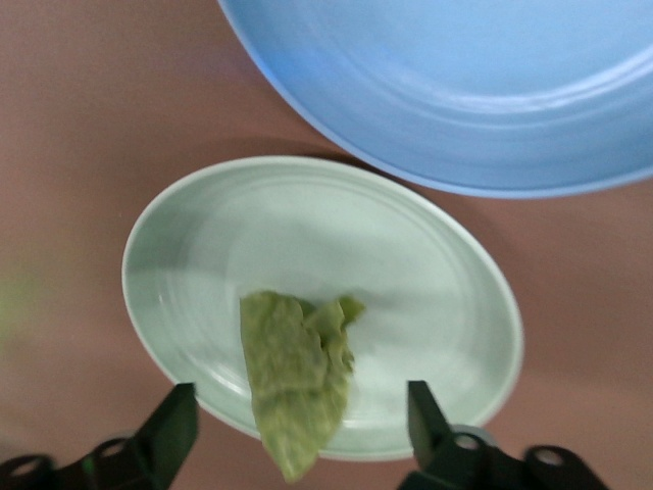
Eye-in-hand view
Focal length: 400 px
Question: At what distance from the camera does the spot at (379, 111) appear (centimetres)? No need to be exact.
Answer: 14 cm

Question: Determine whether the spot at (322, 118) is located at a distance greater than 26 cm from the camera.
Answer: no

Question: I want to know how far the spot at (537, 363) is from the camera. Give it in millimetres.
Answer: 204 mm

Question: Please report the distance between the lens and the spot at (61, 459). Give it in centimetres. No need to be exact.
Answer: 43 cm

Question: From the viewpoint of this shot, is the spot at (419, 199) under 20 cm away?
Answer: yes

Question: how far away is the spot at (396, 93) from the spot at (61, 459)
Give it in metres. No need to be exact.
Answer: 0.52 m

